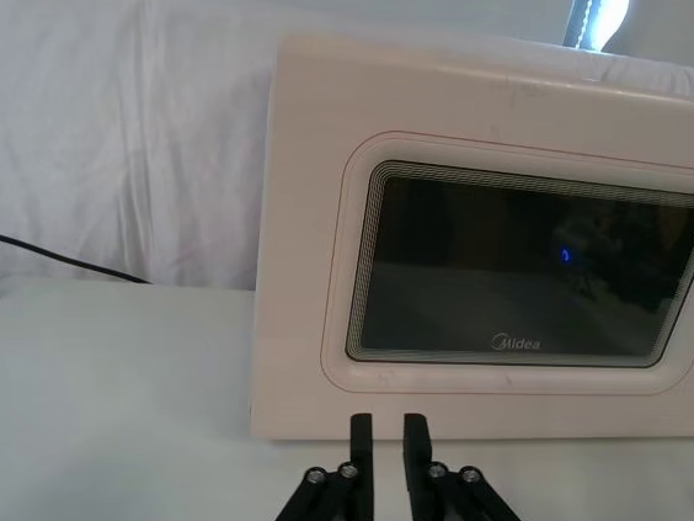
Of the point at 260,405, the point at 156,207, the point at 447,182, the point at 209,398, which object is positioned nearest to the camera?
the point at 447,182

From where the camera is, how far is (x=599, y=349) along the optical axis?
1.070ft

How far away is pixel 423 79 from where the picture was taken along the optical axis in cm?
23.3

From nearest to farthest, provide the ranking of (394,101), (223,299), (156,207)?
(394,101)
(223,299)
(156,207)

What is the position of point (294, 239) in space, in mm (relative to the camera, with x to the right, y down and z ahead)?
(-27, -11, 258)

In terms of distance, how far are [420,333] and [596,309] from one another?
0.119 m

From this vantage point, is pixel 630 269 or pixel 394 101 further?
pixel 630 269

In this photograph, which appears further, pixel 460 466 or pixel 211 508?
pixel 460 466

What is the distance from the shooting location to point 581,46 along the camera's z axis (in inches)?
30.79

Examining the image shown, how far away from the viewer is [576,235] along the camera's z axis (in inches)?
11.36

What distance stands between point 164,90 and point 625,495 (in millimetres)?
549

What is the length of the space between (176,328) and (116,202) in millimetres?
201

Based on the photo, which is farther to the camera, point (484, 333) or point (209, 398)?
point (209, 398)

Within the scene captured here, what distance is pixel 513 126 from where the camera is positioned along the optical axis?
0.249 meters

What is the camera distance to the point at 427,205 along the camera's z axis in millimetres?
266

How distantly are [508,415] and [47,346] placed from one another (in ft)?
1.196

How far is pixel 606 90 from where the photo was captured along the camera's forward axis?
0.825 feet

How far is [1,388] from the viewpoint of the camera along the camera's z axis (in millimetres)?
350

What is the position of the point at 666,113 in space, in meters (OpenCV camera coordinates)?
(0.174, -0.080, 0.260)

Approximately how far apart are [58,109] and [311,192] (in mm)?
415

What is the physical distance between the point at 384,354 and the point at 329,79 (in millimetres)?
164

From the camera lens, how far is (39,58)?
19.75 inches

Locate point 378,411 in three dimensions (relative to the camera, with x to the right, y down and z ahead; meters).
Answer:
(0.020, 0.096, 0.311)
